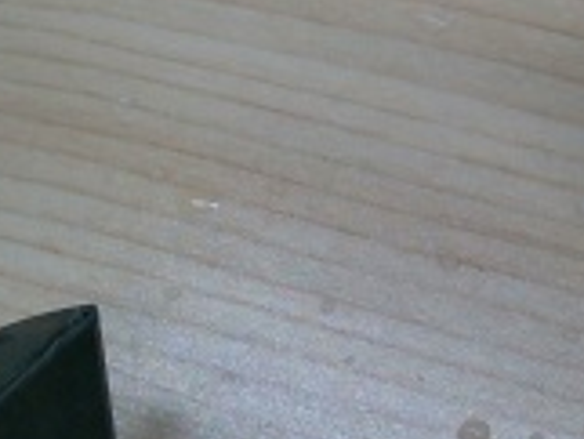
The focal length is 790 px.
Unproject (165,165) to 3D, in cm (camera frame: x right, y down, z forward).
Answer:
(-1.8, -0.8, 12.4)

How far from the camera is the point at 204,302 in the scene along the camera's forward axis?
0.366 feet

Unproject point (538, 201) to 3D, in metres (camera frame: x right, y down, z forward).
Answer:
(0.036, -0.003, 0.111)

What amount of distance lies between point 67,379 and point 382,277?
46 mm

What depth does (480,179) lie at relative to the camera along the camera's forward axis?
0.377ft

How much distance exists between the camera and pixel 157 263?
116mm

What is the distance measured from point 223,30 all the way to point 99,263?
4.5 centimetres

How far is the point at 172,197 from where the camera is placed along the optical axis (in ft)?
0.397

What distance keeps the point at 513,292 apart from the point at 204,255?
4.4 centimetres

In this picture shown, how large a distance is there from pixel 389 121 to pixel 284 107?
17 millimetres

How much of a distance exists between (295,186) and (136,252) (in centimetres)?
2.5

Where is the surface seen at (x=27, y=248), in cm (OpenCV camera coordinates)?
(-3.7, 0.4, 12.1)

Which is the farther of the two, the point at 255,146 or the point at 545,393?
the point at 255,146

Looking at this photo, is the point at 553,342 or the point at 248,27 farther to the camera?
the point at 248,27

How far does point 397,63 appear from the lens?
0.128 metres

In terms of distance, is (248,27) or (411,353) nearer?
(411,353)

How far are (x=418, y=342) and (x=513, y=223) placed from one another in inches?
0.90

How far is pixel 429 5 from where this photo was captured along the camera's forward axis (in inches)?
5.26

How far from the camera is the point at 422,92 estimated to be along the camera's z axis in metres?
0.124

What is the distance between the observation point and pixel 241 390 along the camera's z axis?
0.104 metres

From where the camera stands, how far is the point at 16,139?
0.131m
